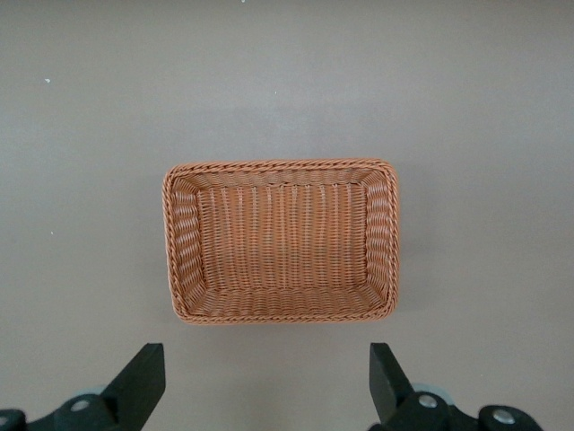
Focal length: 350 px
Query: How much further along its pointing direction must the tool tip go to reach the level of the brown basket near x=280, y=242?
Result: 40.9 cm
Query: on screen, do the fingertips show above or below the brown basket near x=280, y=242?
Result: below
